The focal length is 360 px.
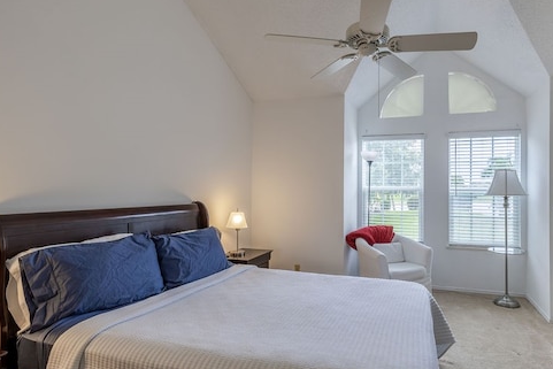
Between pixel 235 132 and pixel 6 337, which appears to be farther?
pixel 235 132

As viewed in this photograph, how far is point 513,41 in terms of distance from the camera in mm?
3442

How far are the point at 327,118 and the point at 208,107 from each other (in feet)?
4.72

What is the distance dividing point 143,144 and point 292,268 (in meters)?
2.38

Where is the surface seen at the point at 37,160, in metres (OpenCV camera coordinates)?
(-1.44, -0.14, 2.29)

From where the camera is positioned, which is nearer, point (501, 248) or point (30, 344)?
point (30, 344)

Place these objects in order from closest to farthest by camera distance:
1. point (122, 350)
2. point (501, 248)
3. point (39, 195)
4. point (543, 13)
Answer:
1. point (122, 350)
2. point (39, 195)
3. point (543, 13)
4. point (501, 248)

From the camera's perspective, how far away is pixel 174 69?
3416 millimetres

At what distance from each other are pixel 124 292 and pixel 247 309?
0.72 m

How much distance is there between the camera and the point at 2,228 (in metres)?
1.96

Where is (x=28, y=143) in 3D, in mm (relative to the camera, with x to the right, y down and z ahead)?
(-1464, -239, 2249)

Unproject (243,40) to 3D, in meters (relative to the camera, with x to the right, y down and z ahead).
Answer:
(-0.34, -1.51, 3.89)

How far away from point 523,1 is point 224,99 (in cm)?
296

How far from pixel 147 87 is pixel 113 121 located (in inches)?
18.9

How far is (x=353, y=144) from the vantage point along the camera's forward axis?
16.2 ft

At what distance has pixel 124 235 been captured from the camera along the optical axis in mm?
2531

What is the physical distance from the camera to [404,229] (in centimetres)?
499

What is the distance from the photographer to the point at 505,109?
448 centimetres

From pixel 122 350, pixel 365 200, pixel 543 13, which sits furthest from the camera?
pixel 365 200

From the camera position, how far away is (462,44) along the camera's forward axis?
86.4 inches

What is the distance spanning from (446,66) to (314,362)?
4667 mm

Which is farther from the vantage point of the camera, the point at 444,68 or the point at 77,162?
the point at 444,68

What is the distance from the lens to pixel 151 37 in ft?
10.4
